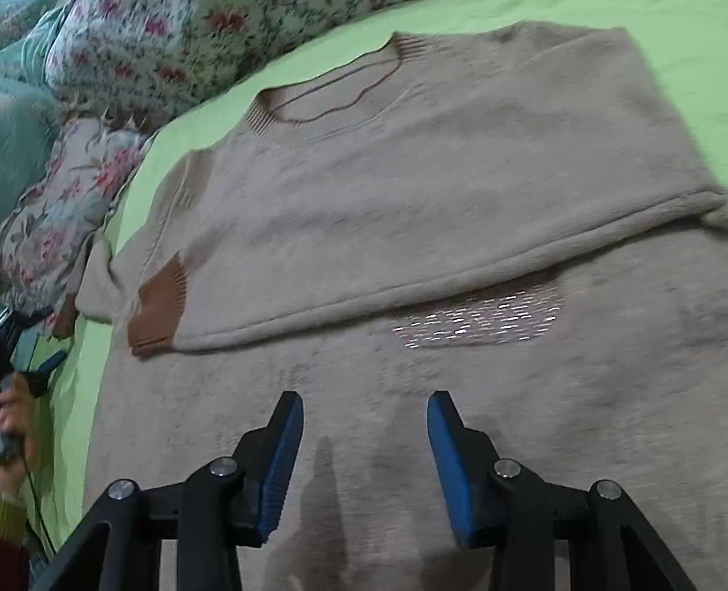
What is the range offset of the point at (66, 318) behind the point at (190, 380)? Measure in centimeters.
20.9 centimetres more distance.

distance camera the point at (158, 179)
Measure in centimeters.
Around 41.6 centimetres.

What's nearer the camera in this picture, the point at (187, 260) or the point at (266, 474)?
The point at (266, 474) is closest.

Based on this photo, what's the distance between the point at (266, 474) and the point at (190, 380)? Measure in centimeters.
I get 15.0 centimetres.

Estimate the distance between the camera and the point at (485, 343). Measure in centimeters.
Roughly 13.3 centimetres.

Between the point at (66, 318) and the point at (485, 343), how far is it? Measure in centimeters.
My estimate is 57.7 centimetres.

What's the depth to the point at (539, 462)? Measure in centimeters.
Estimated at 9.8 centimetres.

